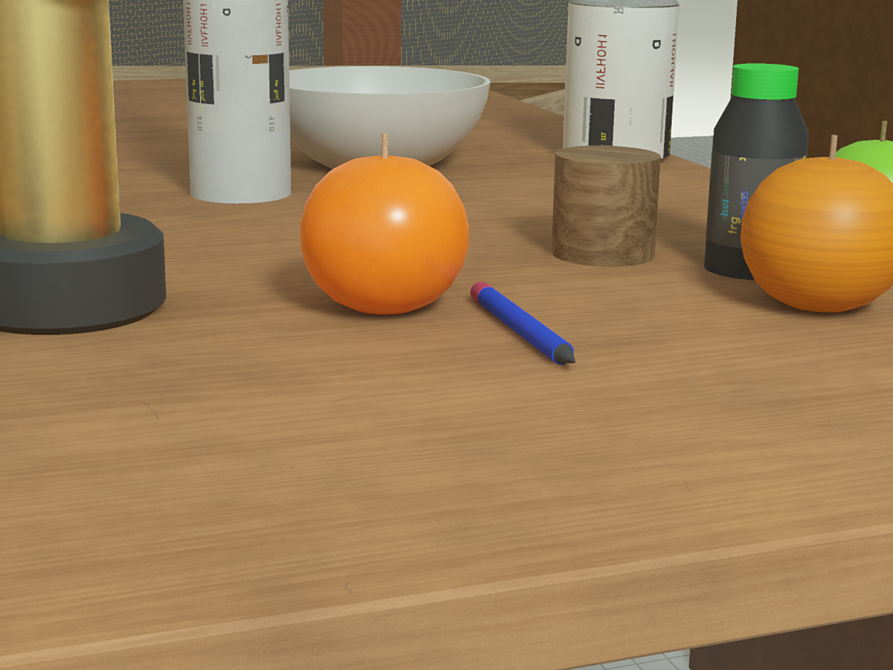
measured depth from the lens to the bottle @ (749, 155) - 66.4 cm
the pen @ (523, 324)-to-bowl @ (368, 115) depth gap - 29.3 cm
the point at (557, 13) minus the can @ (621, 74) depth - 456.8 cm
